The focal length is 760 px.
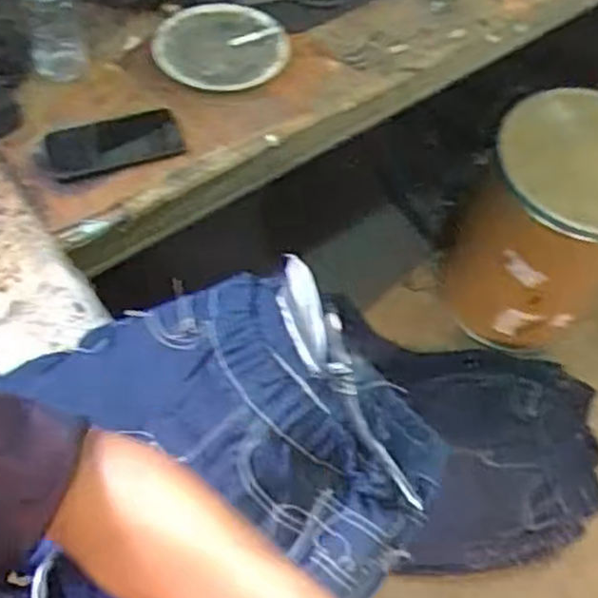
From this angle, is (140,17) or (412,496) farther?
(140,17)

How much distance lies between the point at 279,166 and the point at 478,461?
2.540 ft

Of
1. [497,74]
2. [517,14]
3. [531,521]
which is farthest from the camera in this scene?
[497,74]

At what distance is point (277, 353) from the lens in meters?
0.64

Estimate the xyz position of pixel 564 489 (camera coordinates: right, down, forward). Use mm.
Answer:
(501, 360, 1445)

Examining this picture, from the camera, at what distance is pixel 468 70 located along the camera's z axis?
1.16 metres

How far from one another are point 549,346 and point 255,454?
1280mm

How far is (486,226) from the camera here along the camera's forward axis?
1621mm

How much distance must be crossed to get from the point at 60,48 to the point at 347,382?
0.65 meters

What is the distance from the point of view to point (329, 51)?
3.427 feet

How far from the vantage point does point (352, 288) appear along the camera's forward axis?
1.93 m

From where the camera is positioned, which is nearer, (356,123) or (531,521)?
(356,123)

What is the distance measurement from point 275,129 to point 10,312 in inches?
15.60

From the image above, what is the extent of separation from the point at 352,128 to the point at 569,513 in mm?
847

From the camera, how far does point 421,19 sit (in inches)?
43.57

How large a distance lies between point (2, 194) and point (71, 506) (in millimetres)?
554

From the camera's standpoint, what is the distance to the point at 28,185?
863mm

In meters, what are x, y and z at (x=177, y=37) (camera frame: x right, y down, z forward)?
(-0.163, -0.349, 1.017)

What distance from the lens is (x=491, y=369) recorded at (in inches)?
64.78

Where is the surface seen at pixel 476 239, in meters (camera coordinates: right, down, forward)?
(0.386, -0.130, 1.669)

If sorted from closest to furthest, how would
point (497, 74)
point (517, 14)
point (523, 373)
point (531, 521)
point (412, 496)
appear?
point (412, 496)
point (517, 14)
point (531, 521)
point (523, 373)
point (497, 74)

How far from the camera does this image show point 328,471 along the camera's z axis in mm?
640

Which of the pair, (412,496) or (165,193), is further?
(165,193)
